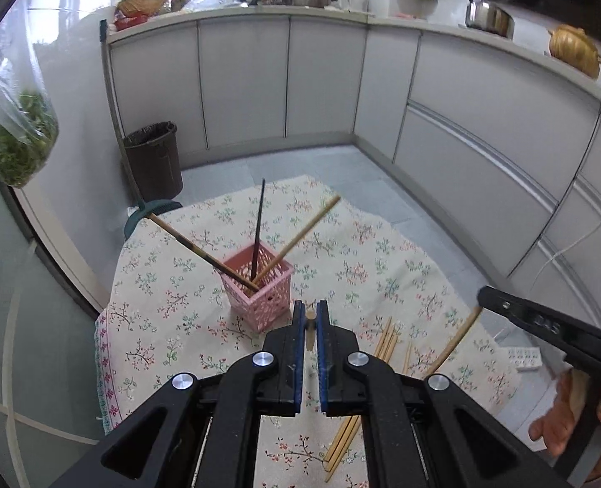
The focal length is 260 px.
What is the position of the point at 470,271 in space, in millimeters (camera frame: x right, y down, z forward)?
(617, 101, 788)

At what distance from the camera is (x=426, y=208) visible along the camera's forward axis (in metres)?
1.031

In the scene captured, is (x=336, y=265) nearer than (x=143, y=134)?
Yes

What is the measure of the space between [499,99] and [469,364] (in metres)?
0.736

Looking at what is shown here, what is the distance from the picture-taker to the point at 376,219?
0.554 meters

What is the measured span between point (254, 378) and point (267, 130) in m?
1.303

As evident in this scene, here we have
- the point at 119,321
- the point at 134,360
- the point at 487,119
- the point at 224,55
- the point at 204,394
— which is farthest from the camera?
the point at 224,55

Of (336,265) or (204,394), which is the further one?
(336,265)

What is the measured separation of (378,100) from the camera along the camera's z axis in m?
1.072

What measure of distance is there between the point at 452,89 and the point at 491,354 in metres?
0.836

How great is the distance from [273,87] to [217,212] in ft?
2.777

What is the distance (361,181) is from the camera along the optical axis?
1.154m

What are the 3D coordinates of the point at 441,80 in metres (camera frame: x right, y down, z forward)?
(0.503, -0.595, 0.689)

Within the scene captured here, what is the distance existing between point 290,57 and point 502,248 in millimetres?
1167

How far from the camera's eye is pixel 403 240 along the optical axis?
509 millimetres

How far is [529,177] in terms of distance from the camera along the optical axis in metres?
0.499

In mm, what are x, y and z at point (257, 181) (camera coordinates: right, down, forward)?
(-194, -276, 1118)

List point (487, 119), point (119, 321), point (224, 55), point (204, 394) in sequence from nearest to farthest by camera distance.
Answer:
point (204, 394), point (119, 321), point (487, 119), point (224, 55)

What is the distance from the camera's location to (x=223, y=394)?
5.8 cm

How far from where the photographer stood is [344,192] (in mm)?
1083

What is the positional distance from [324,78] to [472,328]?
122.8 cm

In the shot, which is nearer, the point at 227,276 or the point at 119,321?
the point at 227,276

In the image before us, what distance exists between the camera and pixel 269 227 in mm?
509
